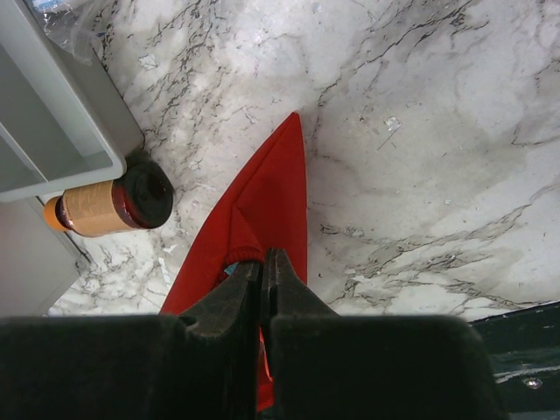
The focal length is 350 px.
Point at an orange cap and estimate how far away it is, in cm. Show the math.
Pixel: (49, 212)
Opposite edges: (49, 199), (58, 230)
Size in pixels = sqrt((58 - 49)**2 + (230 - 199)**2) = 32 px
Real size ~ 2.4 cm
Distance from the camera = focal length * real size / size in pixels = 350 * 2.4 / 32 = 26.2 cm
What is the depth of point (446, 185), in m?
0.19
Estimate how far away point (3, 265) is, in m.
0.27
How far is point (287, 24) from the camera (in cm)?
16.4
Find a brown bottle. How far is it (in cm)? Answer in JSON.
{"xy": [133, 201], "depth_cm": 21.5}
